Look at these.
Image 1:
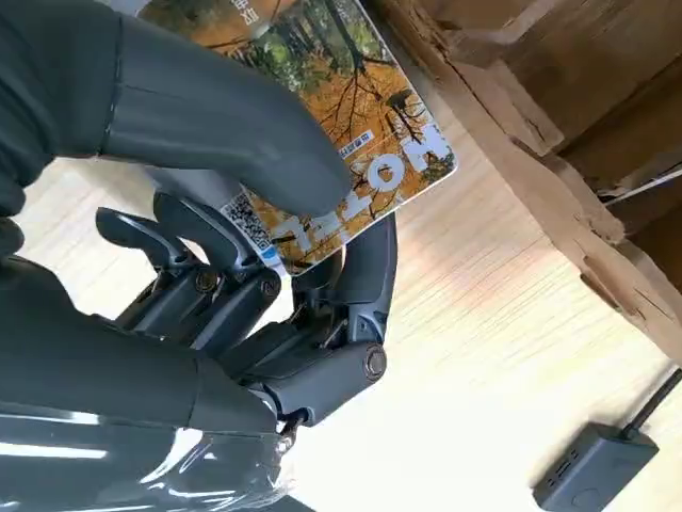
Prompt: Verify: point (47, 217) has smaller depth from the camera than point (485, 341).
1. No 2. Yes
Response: 2

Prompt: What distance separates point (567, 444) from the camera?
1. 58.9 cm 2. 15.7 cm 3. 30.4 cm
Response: 3

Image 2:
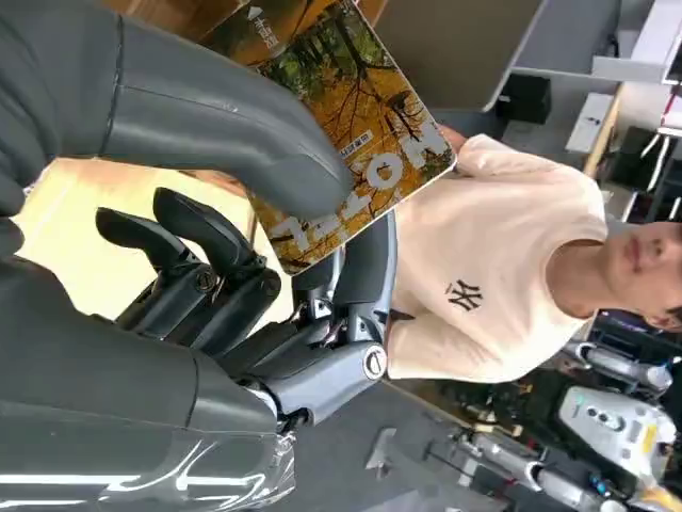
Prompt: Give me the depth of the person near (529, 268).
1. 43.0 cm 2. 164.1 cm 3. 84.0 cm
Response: 3

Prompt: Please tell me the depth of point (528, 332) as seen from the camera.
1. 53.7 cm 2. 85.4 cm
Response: 2

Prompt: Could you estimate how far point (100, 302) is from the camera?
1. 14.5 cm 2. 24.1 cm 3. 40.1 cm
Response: 3

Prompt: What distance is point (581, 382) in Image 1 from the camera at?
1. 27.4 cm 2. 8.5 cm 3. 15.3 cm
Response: 1

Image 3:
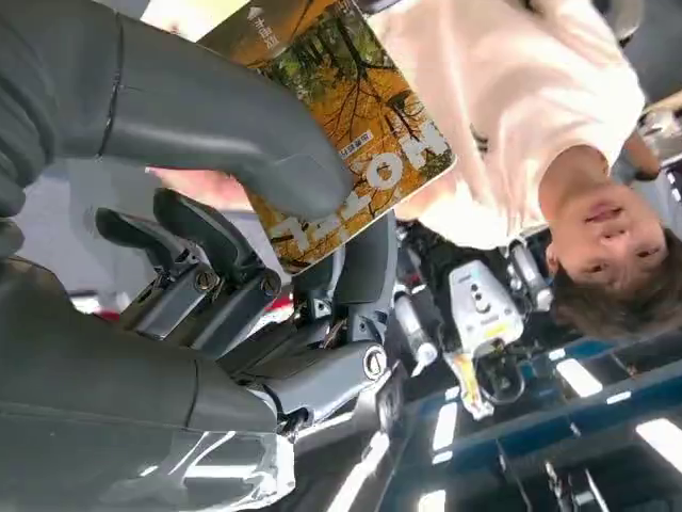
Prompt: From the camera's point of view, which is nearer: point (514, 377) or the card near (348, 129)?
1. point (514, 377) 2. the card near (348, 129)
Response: 2

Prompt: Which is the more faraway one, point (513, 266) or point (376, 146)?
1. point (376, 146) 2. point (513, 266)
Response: 2

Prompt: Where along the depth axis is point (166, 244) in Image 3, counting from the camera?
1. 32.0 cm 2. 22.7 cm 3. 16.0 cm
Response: 3

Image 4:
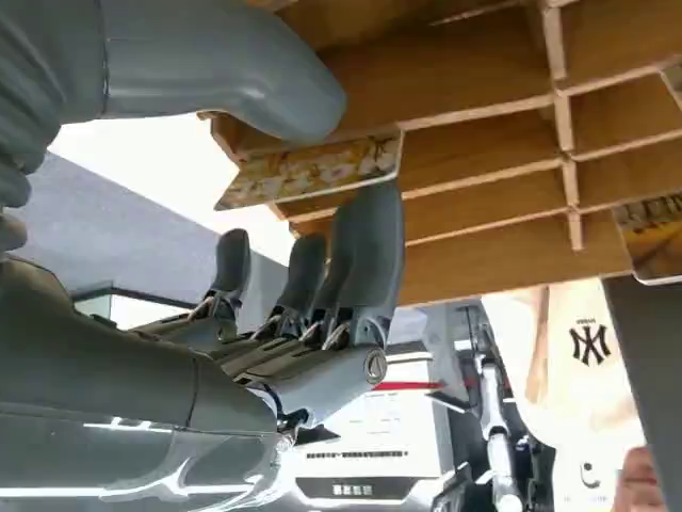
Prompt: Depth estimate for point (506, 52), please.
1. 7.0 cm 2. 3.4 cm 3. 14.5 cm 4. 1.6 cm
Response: 3

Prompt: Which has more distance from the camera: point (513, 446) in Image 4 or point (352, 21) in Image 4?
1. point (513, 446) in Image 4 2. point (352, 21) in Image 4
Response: 1

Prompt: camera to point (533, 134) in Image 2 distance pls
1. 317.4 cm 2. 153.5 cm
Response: 1

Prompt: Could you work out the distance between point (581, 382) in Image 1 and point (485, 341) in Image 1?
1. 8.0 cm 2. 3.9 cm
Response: 1

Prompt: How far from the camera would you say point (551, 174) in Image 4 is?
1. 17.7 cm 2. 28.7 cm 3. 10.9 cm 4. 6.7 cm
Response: 1

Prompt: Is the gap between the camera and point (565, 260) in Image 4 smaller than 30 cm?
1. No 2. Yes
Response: 2

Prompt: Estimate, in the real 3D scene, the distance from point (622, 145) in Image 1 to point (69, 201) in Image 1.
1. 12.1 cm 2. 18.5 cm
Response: 2

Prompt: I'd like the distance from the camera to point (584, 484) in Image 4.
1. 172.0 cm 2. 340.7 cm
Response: 1

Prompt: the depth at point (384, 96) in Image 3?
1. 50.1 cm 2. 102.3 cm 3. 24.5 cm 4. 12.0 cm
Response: 4

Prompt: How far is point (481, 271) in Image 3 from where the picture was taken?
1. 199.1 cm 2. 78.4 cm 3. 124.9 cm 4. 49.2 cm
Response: 1

